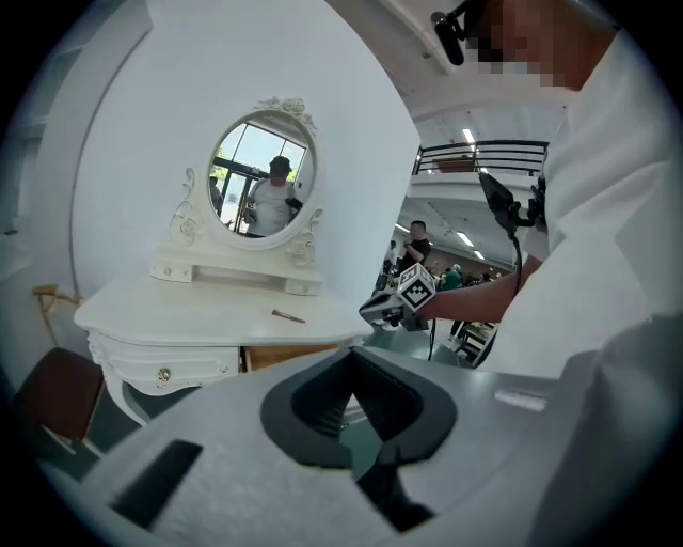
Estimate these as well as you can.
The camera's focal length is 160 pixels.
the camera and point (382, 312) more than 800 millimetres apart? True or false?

false

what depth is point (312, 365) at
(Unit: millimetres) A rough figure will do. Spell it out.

eighty-two millimetres

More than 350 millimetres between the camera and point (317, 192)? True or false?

true

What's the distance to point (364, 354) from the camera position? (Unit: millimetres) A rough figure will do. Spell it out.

ninety-seven millimetres

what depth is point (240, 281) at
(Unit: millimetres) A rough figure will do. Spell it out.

six hundred fifty-nine millimetres

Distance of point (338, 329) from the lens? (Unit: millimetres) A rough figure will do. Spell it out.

five hundred ninety-eight millimetres

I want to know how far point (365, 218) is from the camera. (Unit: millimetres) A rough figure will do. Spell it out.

nine hundred ninety-five millimetres

